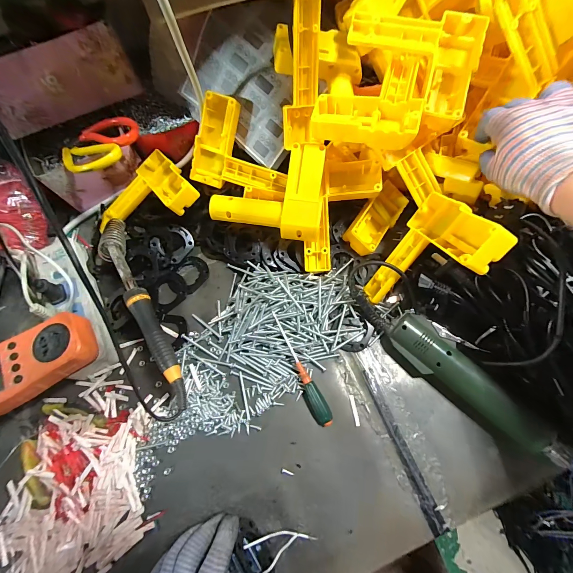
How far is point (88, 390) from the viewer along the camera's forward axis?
340 millimetres

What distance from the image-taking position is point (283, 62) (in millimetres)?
336

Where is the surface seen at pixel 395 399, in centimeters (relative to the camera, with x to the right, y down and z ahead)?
(13.1, 13.6, 33.3)

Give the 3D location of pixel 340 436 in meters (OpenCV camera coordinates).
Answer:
(0.062, 0.173, 0.319)

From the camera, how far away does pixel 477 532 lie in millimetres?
898

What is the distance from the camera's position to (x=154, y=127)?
1.418 ft

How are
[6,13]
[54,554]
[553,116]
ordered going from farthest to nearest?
[6,13]
[54,554]
[553,116]

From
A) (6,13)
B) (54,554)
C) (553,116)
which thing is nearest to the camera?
(553,116)

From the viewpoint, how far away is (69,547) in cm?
27.8

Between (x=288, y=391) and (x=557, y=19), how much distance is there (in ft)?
1.544

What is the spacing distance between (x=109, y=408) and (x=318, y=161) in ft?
1.297

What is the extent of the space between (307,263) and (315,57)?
9.61 inches

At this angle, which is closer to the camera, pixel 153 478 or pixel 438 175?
pixel 153 478

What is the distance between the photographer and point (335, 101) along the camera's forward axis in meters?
0.328

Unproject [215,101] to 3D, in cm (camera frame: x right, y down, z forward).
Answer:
(-9.8, -25.7, 38.4)

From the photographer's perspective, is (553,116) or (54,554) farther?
(54,554)

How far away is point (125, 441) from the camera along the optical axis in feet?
1.031

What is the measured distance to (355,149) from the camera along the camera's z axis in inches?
15.37

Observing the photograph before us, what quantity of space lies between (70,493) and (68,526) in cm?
2.9

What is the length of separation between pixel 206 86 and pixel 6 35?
25.8 centimetres

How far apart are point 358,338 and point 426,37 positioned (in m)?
0.358

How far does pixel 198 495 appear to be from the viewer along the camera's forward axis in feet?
0.980
